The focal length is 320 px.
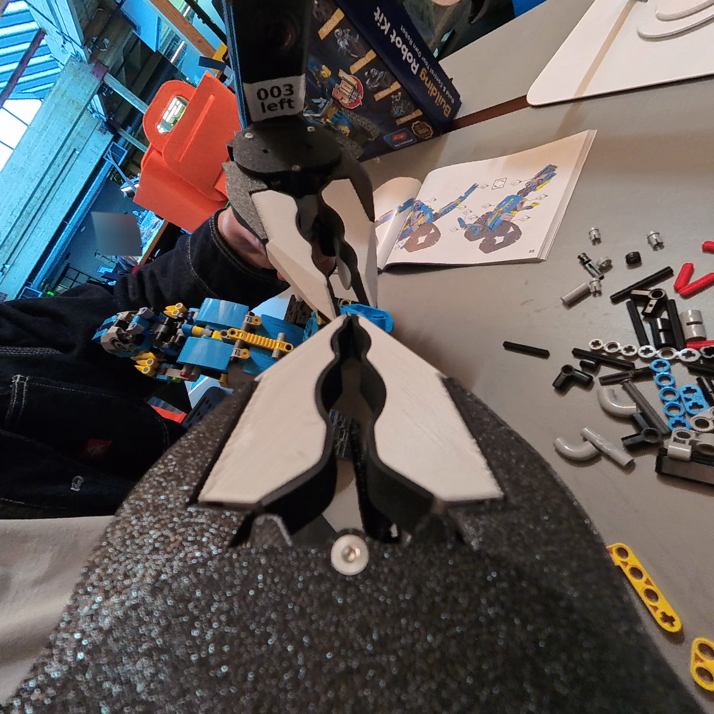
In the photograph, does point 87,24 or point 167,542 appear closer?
point 167,542

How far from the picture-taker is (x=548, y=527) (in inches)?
2.36

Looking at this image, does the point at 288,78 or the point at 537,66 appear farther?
the point at 537,66

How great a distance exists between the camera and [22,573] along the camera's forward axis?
26.9 centimetres

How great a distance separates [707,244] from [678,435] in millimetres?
109

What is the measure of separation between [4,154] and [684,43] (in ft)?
24.223

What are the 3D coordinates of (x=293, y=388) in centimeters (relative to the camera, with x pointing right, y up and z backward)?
(-1.9, -0.9, -9.2)

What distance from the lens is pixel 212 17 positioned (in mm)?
4298

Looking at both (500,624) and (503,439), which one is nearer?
(500,624)

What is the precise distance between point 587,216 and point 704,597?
0.752 feet

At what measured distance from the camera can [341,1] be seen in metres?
0.308

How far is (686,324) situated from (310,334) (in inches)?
8.71

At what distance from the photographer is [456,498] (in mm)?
65

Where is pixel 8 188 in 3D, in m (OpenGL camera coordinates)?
(-5.030, 2.433, -4.496)

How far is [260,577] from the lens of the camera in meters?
0.049

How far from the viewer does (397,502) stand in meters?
0.071

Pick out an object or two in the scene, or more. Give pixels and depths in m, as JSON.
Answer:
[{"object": "dark kit box", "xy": [385, 74], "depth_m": 0.366}]

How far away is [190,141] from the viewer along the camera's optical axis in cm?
71.5
